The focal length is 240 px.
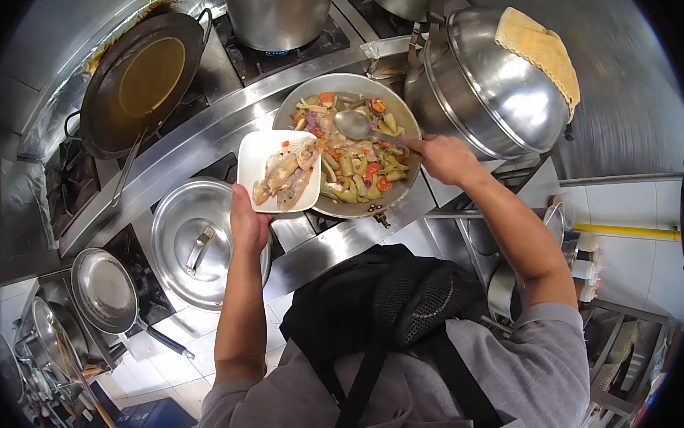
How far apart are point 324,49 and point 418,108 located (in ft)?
0.963

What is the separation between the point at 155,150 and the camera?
47.9 centimetres

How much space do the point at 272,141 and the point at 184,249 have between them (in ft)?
1.194

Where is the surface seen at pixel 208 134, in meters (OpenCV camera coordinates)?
(-0.368, -0.221, 0.560)

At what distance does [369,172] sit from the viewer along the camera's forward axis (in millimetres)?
572

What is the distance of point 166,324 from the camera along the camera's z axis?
55.9 cm

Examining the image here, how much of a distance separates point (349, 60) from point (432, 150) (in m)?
0.364

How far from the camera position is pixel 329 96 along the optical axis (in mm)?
568

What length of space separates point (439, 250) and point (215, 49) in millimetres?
1420

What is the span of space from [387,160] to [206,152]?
1.604ft

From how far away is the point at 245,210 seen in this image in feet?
1.224

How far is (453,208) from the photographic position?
4.016 feet

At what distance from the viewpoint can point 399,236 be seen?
143.7cm

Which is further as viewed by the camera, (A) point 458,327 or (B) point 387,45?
(B) point 387,45

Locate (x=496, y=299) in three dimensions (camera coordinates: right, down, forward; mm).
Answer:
(740, 401, 916)

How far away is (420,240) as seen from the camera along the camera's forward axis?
4.699 feet

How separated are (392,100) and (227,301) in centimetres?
59.7

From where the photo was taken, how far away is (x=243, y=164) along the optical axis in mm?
400

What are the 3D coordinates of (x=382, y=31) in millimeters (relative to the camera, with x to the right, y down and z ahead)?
(123, -528, 540)
